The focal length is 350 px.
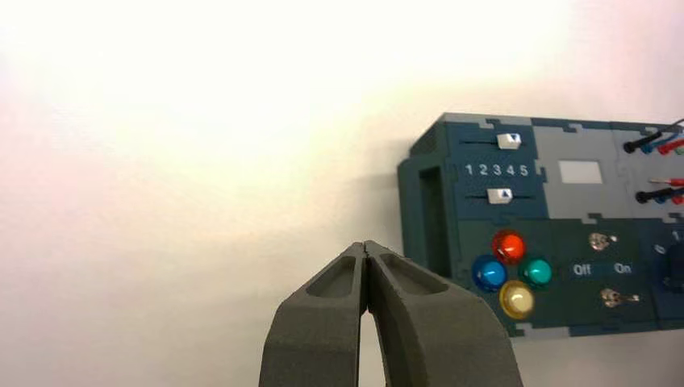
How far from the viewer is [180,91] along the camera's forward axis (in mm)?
404

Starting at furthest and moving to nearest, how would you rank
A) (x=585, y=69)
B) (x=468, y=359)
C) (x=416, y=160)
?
(x=585, y=69)
(x=416, y=160)
(x=468, y=359)

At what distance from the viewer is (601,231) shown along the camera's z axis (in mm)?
348

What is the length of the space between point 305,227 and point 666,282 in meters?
0.371

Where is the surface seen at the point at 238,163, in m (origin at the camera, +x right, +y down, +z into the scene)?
(-0.116, -0.036, 0.394)

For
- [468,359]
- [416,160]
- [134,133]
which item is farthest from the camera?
[134,133]

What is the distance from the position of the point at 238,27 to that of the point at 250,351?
1.249 ft

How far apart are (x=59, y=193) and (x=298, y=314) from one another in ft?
1.293

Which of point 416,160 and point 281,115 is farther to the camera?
point 281,115

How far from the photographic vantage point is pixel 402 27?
0.479m

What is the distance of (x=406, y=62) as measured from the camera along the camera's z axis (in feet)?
1.527

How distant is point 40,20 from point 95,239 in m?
0.268

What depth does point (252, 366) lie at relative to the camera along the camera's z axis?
34.5 centimetres

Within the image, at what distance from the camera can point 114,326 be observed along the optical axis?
1.097 ft

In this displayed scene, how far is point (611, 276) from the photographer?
0.337m

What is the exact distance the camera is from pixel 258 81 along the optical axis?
16.68 inches

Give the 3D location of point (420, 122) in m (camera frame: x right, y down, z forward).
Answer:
(0.102, -0.092, 0.447)

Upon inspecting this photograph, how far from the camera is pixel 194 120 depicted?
398 mm

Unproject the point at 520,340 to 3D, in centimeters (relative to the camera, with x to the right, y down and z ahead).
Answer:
(15.9, 13.0, 30.7)

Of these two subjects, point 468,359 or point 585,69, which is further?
point 585,69

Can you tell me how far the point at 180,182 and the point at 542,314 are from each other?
0.383 m

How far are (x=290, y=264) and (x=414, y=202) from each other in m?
0.150

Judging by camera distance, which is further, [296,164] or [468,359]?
[296,164]
